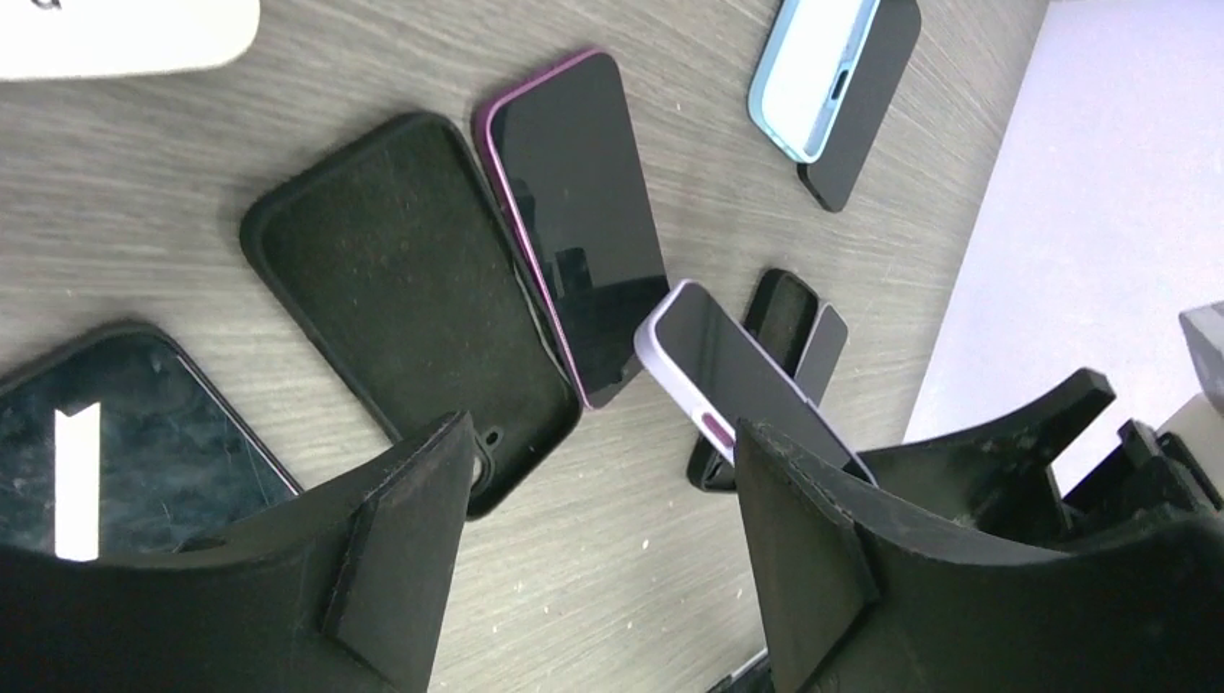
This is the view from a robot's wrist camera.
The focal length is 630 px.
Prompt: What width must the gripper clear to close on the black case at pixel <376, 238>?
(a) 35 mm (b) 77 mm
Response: (b) 77 mm

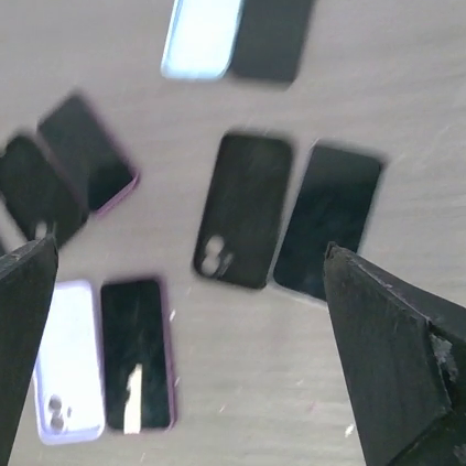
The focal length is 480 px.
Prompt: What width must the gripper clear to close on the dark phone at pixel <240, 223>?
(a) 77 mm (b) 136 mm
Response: (a) 77 mm

